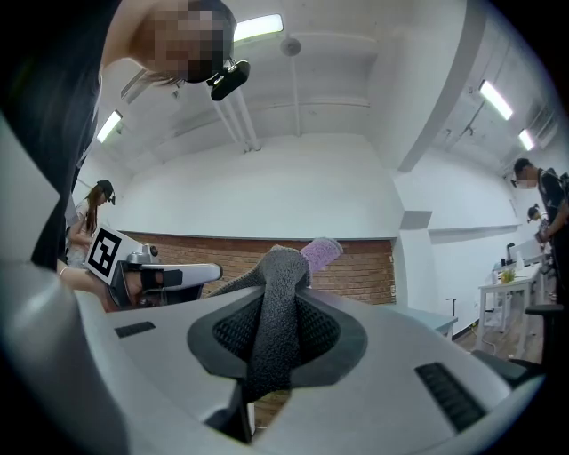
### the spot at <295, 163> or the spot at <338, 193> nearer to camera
the spot at <338, 193>

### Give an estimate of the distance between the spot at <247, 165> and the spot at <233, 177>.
roughly 0.27 m

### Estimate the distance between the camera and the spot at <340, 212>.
roughly 1.34 m

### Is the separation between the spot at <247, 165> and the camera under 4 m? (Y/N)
Y

